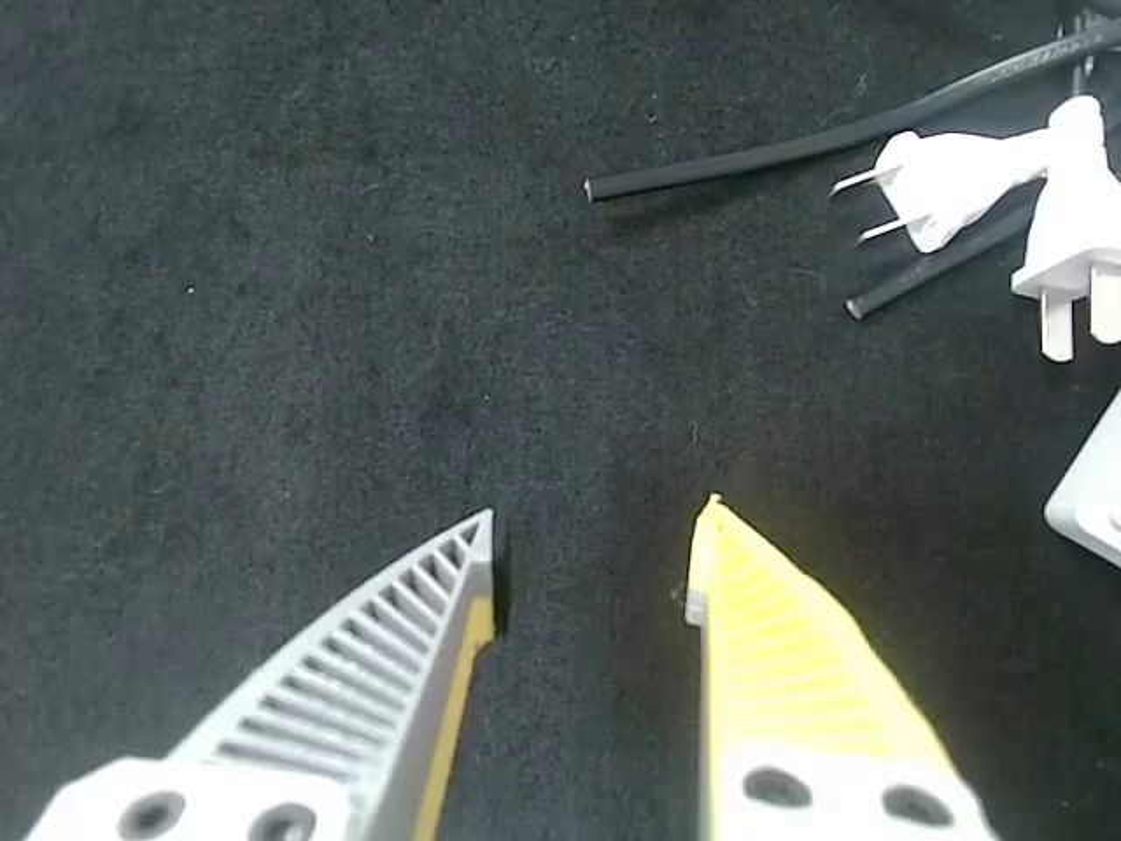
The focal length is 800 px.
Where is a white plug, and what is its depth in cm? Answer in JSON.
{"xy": [1072, 261], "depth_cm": 14.9}
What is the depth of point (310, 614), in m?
0.17
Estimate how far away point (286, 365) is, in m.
0.18
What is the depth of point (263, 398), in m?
0.18
